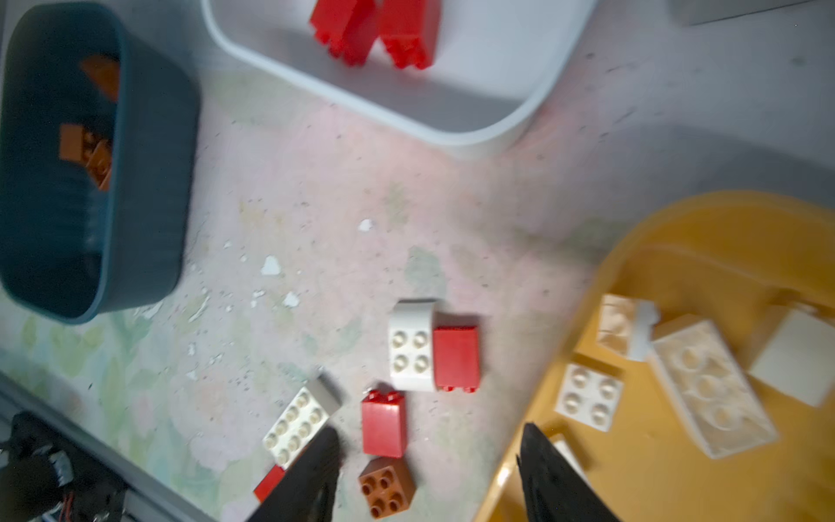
Approach-axis distance from fingertips to the brown lego at (387, 484), please. (in m) Tell me briefly. Answer: I'd say 0.067 m.
Before grasping, in my camera's picture, do I need to go up or down to point straight at the brown lego at (387, 484)? Tell me briefly. Answer: It's down.
how far sideways is the brown lego at (387, 484) from the tool tip
(in m) Tell me briefly. Answer: Looks like 0.026 m to the left.
How far is the small white brick at (410, 319) from me, looking through this camera, in m? Tell me briefly. Answer: The depth is 0.212 m.
Which way, and how far, should the hand shift sideways to be centered on the small white brick at (410, 319), in m? Tell me briefly. Answer: Something like 0.008 m to the left.
